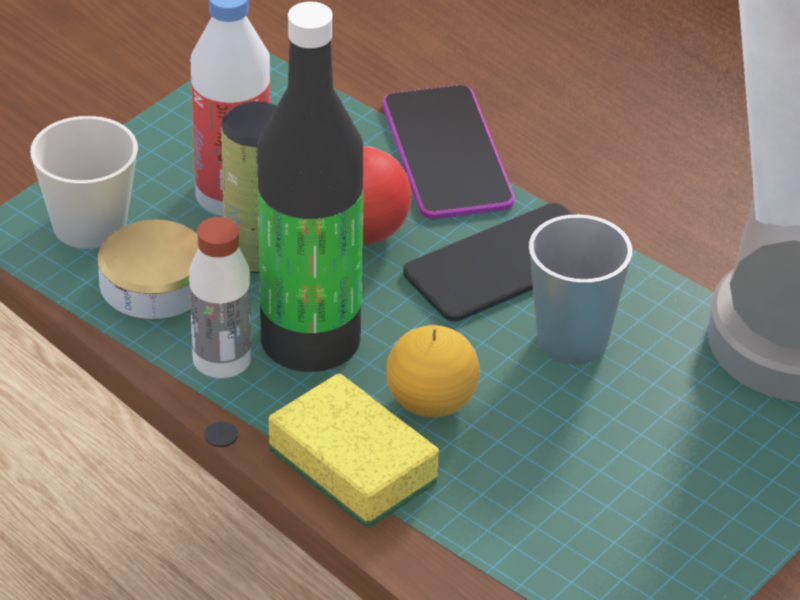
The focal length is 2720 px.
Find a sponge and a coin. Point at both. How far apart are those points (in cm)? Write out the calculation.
Sponge: at (353, 450), depth ≈ 192.2 cm
Coin: at (221, 434), depth ≈ 197.9 cm
Difference across the image ≈ 9.7 cm
Depth difference = 197.9 − 192.2 = 5.7 cm
Distance = √(difference across the image² + depth difference²) = √(9.7² + 5.7²) = 11.3 cm
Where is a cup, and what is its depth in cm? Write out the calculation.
Position in the image: (577, 285)
Edge pixels: (551, 358), (589, 216)
Apparent size = √((589 − 551)² + (358 − 216)²) = 147 px
Physical size ≈ 11.1 cm
Distance from the camera = focal length × physical size / apparent size = 2720 × 11.1 / 147 = 205.4 cm
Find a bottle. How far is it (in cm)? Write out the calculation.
Position in the image: (310, 210)
Edge pixels: (258, 187), (362, 187)
Apparent size = 362 − 258 = 104 px
Physical size ≈ 7.4 cm
Distance from the camera = focal length × physical size / apparent size = 2720 × 7.4 / 104 = 193.5 cm
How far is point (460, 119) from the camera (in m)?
2.25
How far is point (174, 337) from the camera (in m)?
2.06
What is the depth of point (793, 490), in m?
1.95
